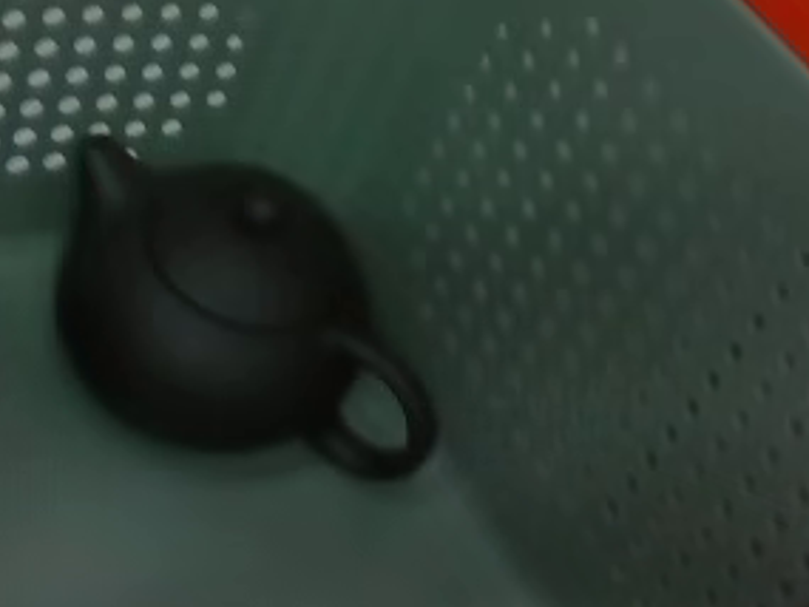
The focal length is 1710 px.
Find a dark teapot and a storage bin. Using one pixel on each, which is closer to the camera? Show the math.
Dark teapot: at (217, 310), depth ~ 39.5 cm
Storage bin: at (770, 310), depth ~ 34.9 cm
Comparison: 34.9 < 39.5
Closer: storage bin
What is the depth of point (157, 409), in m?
0.40
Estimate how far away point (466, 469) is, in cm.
44.4
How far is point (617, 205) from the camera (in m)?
0.38
